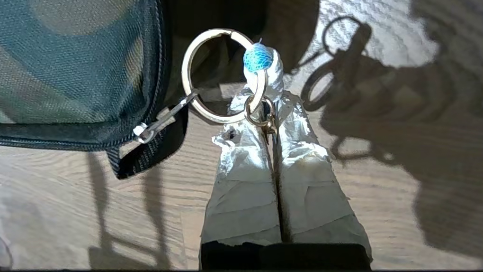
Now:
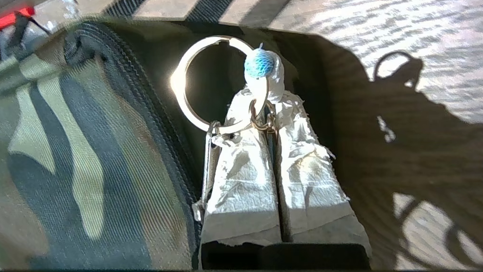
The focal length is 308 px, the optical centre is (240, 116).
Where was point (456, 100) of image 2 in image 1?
out of view
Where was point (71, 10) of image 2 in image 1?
out of view
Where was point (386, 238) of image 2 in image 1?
out of view
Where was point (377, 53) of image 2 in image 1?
out of view
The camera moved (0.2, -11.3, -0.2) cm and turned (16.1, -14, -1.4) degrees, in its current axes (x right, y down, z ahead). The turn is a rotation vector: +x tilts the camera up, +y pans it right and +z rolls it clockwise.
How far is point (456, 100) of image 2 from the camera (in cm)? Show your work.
In image 1: out of view, so can't triangulate
Depth by eye ≈ 18.3 cm
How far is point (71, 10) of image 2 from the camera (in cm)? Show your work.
In image 1: out of view, so can't triangulate
Depth by eye ≈ 43.3 cm
